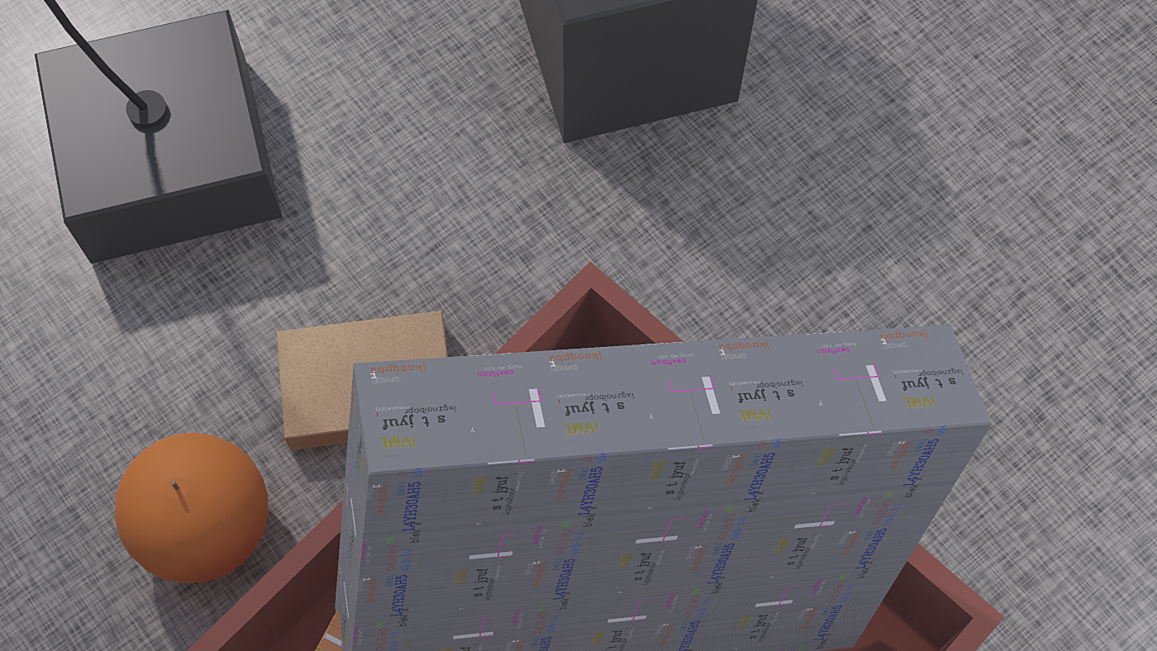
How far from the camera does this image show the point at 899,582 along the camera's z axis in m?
0.905

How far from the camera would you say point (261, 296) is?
1.007m

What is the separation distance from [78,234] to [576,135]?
0.313 m

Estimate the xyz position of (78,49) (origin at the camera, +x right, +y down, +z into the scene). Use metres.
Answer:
(-0.308, -0.170, 1.001)

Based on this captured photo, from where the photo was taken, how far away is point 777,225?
3.373ft

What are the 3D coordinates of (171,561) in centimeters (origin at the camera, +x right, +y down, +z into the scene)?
(-22.1, 12.8, 88.3)

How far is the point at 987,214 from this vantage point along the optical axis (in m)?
1.032

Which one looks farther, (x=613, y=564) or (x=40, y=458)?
(x=40, y=458)

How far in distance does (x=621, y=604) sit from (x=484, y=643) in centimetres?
6.9

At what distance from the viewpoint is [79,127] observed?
98.0 cm

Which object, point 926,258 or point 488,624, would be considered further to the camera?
point 926,258

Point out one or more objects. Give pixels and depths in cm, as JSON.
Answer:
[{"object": "box", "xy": [647, 491], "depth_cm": 69.7}]

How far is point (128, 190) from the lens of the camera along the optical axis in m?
0.964

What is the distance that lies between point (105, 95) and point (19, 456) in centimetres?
22.3

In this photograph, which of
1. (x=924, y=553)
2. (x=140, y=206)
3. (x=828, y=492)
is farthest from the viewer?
(x=140, y=206)

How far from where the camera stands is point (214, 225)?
39.83 inches

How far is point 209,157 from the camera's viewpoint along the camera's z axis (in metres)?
0.973

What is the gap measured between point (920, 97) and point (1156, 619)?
1.183ft
